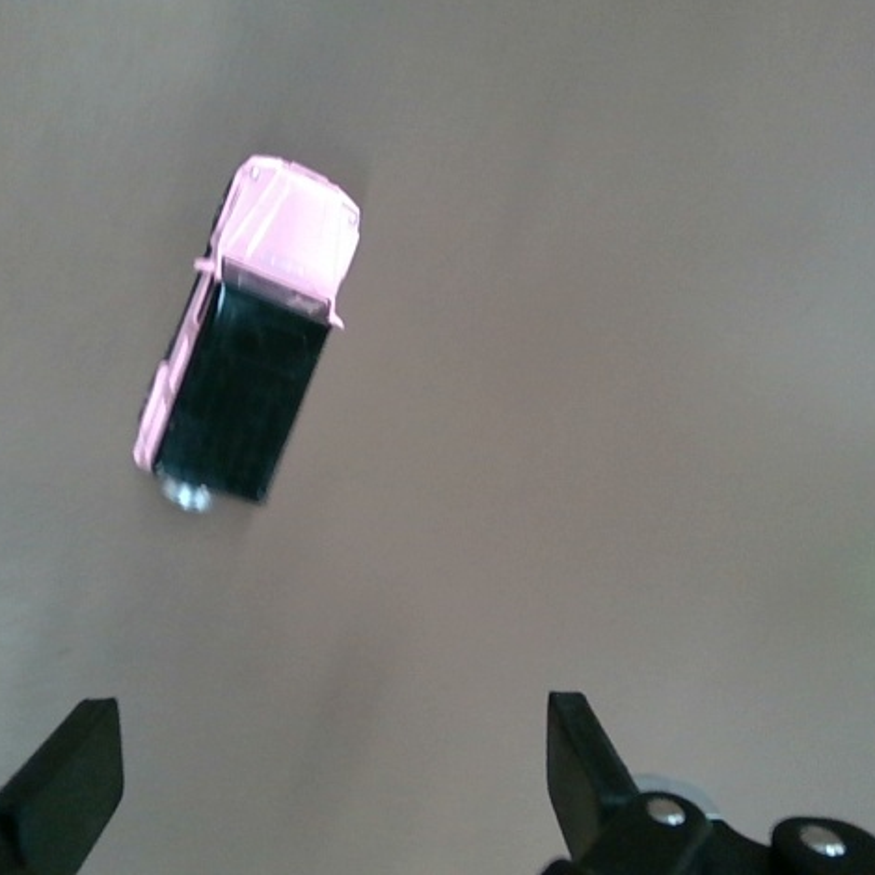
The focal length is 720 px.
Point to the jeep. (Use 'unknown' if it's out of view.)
x=250, y=337
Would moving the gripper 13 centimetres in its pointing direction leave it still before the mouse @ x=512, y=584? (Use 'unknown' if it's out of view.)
unknown
